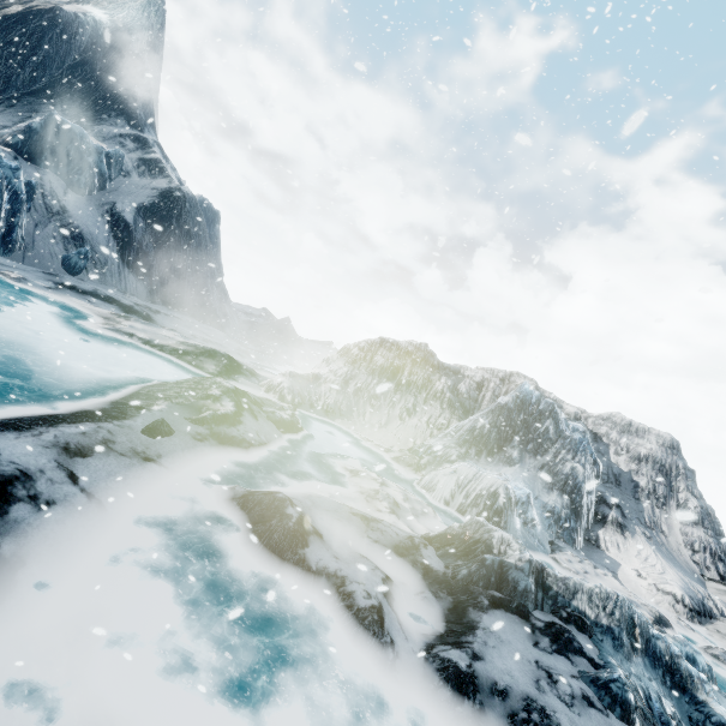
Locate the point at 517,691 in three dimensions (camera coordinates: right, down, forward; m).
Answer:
(1.80, 3.84, 4.44)

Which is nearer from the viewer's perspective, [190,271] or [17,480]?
[17,480]

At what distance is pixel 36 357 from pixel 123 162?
32237 mm

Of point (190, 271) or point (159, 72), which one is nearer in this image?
point (190, 271)

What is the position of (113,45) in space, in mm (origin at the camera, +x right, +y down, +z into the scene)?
(-27765, -35295, 42836)

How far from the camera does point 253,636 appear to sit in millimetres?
4210

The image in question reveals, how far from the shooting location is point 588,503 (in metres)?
14.7

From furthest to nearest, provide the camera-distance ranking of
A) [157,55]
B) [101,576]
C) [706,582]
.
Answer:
[157,55]
[706,582]
[101,576]

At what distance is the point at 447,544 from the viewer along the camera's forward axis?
7.49 m

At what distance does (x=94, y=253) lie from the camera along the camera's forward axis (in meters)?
26.0

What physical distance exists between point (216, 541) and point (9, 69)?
51095 millimetres

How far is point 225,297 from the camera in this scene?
38689mm

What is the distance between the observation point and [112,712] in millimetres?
2843

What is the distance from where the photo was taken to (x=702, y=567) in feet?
47.4

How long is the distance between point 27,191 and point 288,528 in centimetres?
3063

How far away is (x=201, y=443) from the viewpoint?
789cm

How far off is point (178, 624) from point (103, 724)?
110 centimetres

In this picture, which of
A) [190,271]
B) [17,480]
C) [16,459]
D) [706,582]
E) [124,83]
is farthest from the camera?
[124,83]

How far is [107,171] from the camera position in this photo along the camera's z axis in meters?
30.7

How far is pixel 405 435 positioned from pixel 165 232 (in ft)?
89.9

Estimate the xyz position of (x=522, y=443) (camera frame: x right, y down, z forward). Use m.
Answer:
(6.79, 3.45, 16.41)

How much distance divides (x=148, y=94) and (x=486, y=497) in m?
54.5

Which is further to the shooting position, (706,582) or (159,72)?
(159,72)
